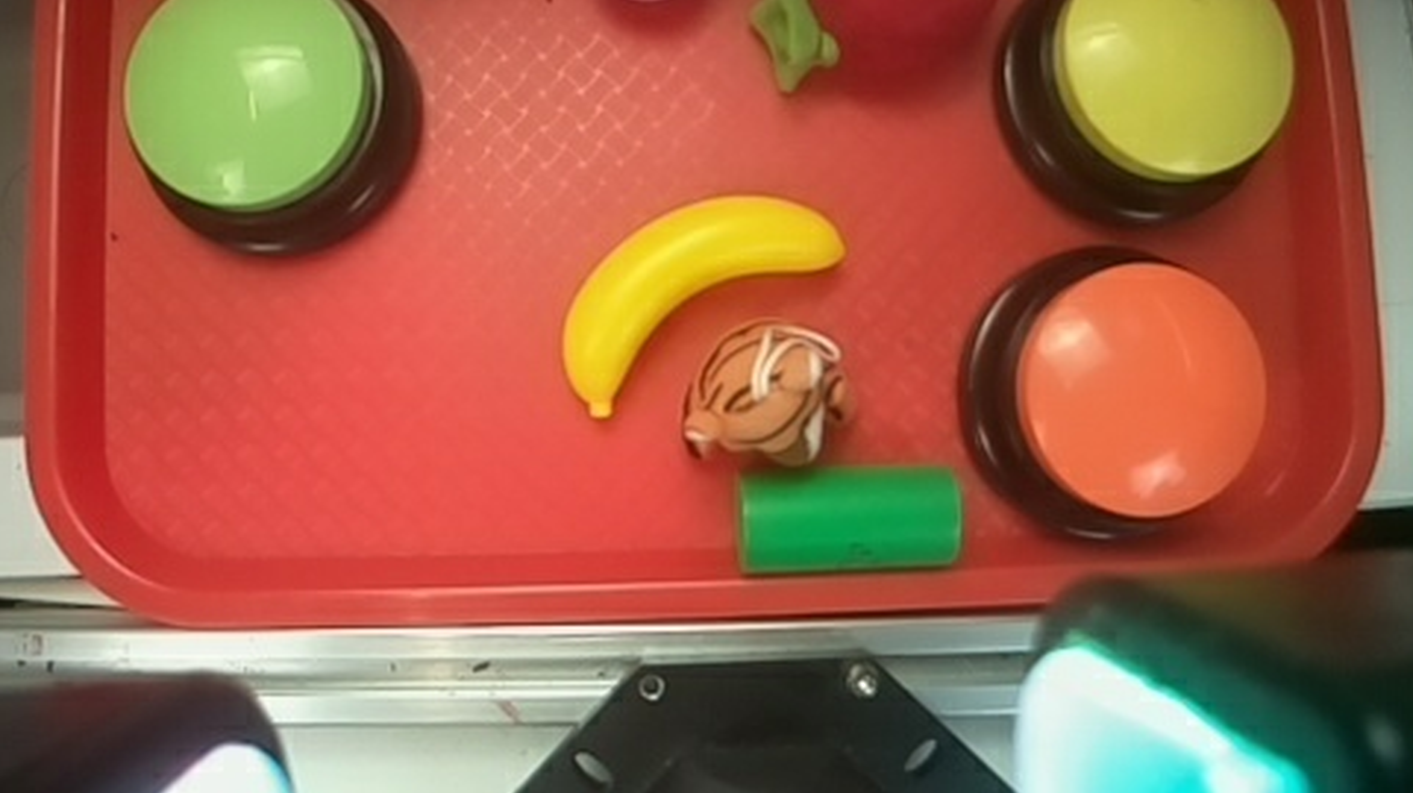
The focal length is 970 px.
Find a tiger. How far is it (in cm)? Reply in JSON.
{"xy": [768, 395], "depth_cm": 24.4}
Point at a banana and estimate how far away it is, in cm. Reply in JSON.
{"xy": [682, 286], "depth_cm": 27.7}
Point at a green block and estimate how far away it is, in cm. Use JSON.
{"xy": [850, 515], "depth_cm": 26.8}
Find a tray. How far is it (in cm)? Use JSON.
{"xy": [368, 521], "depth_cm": 28.9}
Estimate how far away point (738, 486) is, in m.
0.275
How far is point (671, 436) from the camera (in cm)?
29.1
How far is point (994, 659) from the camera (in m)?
0.283
